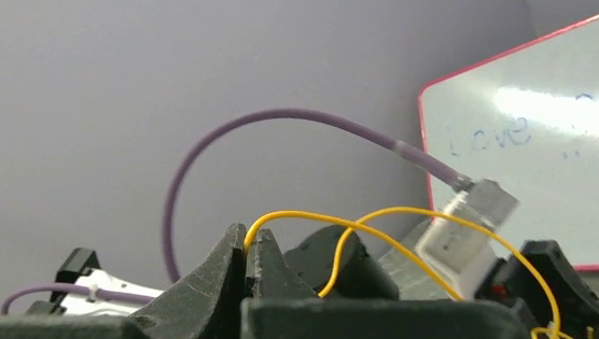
Q1. How far from the camera would you say point x=147, y=169 is? Tell me briefly.
A1. Point x=147, y=169 sits 696 millimeters from the camera.

Q2. How far from the camera would you say point x=30, y=82 is? Tell me briefly.
A2. The distance from the camera to point x=30, y=82 is 620 millimeters.

Q3. How big is the depth gap between point x=496, y=16 and point x=273, y=28? Use a full sentence.
A3. Along the viewing axis, point x=496, y=16 lies beyond point x=273, y=28 by 114 millimeters.

Q4. depth of point x=515, y=271
Tell me briefly.
A4. From the lens, point x=515, y=271 is about 283 millimeters away.

Q5. When you look at this photo, can you tell me which of the two, point x=495, y=78 or point x=245, y=272, is positioned farther away from the camera that took it? Use a full sentence.
A5. Comparing how far point x=495, y=78 and point x=245, y=272 are from the camera, the farther is point x=495, y=78.

Q6. How much is the distance from point x=147, y=169 to point x=515, y=271? Tell me briefly.
A6. The 3D distance between point x=147, y=169 and point x=515, y=271 comes to 551 millimeters.

